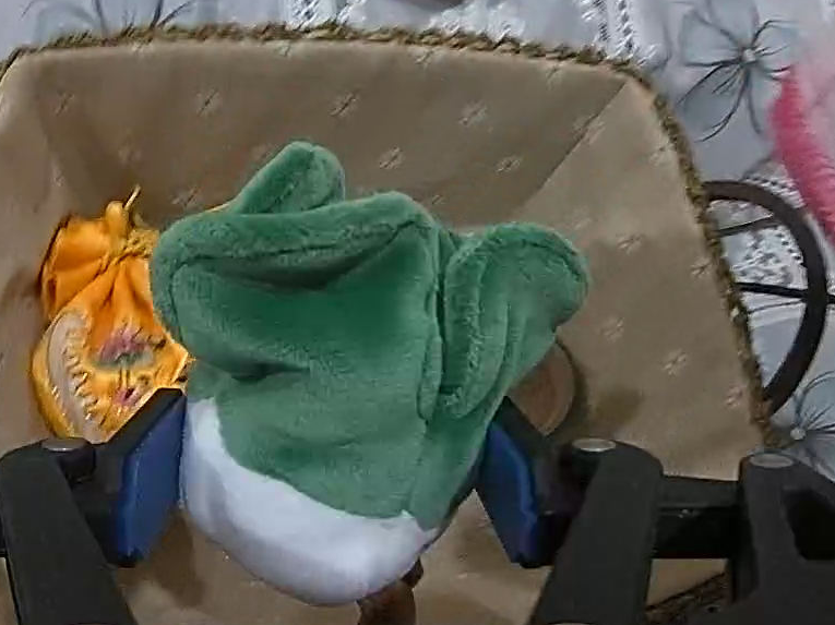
1. Would shifting the green-and-white plush toy seen at [361, 314] a little to the right in the picture bring it closer to the orange embroidered pouch seen at [99, 336] there?
no
2. When the orange embroidered pouch seen at [99, 336] and the green-and-white plush toy seen at [361, 314] are slid together sideways, which edge of the orange embroidered pouch seen at [99, 336] makes contact, left or right?
right
